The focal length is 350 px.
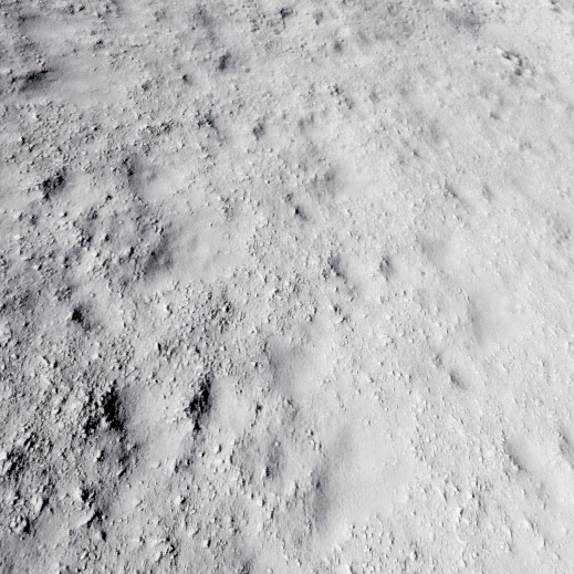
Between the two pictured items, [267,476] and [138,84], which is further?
[138,84]

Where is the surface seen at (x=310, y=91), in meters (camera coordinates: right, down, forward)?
(0.63, -5.25, 9.06)

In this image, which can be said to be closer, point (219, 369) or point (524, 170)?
point (219, 369)

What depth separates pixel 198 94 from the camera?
7.69 m

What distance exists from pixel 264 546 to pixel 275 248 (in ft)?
14.1

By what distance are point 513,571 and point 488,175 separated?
27.3 feet

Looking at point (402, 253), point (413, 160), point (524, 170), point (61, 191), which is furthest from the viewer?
point (524, 170)

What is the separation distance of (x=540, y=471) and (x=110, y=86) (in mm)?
10237

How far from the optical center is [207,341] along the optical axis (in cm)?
536

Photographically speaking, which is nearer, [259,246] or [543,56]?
[259,246]

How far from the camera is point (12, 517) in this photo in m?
3.89

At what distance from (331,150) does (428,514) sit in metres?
7.20

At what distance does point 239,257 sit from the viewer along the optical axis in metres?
6.16

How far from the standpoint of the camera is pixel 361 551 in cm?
469

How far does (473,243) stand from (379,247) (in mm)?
2415

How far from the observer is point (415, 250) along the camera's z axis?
7.27 m

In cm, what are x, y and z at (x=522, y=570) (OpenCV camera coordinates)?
(319, 379, 490)

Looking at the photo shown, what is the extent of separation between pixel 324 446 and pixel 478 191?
7.27 metres

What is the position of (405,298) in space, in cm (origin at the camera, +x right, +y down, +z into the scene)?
(226, 19, 665)

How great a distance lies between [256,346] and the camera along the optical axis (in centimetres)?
553

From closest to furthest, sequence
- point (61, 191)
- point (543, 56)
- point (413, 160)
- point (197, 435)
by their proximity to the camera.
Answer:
point (197, 435)
point (61, 191)
point (413, 160)
point (543, 56)

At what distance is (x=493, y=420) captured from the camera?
5843mm

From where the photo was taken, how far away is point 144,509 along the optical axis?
4.27 meters
